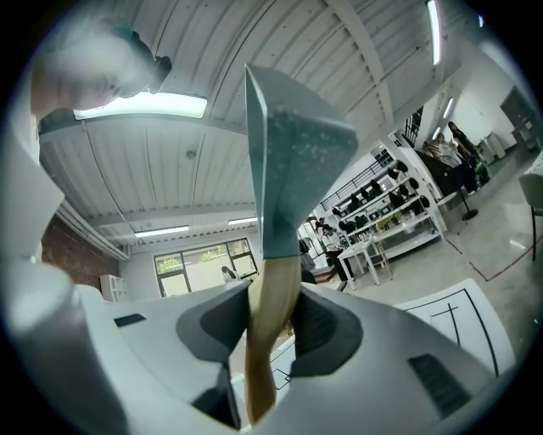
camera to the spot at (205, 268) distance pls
Approximately 370.6 centimetres
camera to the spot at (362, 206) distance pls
Approximately 252.8 centimetres
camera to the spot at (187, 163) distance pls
Approximately 155.8 centimetres
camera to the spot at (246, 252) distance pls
Approximately 464.9 centimetres
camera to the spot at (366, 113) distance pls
Approximately 179.6 centimetres
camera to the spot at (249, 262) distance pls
Approximately 454.6 centimetres
